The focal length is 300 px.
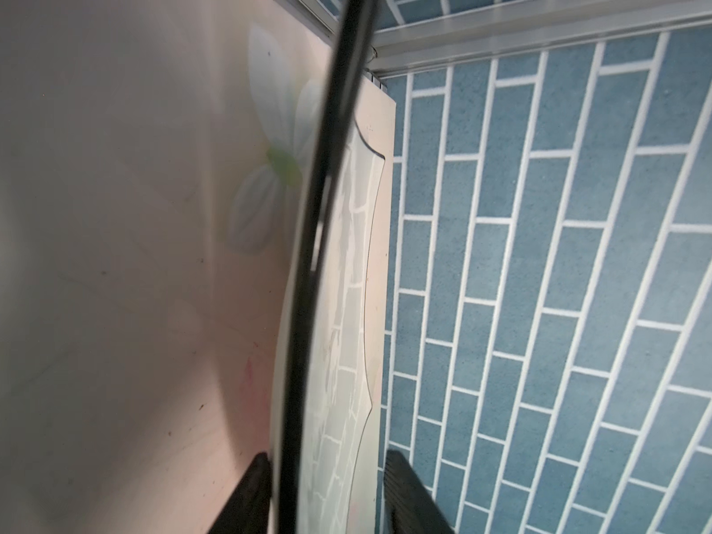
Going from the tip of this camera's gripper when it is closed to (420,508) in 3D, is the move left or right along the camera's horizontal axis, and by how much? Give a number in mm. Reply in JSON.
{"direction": "right", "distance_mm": 25}

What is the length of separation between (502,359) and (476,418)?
0.311ft

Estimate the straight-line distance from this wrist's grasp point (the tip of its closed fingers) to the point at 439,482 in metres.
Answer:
0.48

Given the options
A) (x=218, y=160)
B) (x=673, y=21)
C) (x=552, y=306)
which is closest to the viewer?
(x=218, y=160)

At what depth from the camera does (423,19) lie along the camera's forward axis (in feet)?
1.04

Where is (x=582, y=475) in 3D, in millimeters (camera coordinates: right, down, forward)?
(287, 248, 392)

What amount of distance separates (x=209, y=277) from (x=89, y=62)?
0.06 m

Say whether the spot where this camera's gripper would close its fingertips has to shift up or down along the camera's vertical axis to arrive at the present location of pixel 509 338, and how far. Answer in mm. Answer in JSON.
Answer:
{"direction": "down", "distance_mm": 26}

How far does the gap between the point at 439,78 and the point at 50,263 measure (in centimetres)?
37.2

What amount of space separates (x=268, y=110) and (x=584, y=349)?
1.322 ft

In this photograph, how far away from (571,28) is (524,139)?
3.34 inches

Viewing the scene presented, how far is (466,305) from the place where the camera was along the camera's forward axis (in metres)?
0.39

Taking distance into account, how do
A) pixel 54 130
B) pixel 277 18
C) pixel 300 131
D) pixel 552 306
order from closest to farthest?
pixel 54 130
pixel 277 18
pixel 300 131
pixel 552 306

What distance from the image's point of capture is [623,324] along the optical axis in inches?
13.50

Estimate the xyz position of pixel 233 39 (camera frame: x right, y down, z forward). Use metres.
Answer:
(-0.045, -0.076, 0.110)

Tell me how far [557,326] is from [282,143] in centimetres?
36.4

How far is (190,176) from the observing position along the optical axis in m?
0.10

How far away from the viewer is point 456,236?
37.6cm

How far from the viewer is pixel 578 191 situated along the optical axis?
0.33 metres

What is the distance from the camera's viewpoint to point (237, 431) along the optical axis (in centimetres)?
12.5

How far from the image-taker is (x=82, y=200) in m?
0.07

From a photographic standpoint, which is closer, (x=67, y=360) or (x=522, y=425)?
(x=67, y=360)

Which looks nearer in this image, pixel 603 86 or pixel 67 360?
pixel 67 360

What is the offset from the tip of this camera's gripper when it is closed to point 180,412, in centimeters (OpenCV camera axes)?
(-5.1, -1.1, 0.6)

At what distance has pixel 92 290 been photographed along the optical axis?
6.9 centimetres

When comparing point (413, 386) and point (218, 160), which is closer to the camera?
point (218, 160)

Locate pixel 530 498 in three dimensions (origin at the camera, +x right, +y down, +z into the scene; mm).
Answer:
(243, 303, 422)
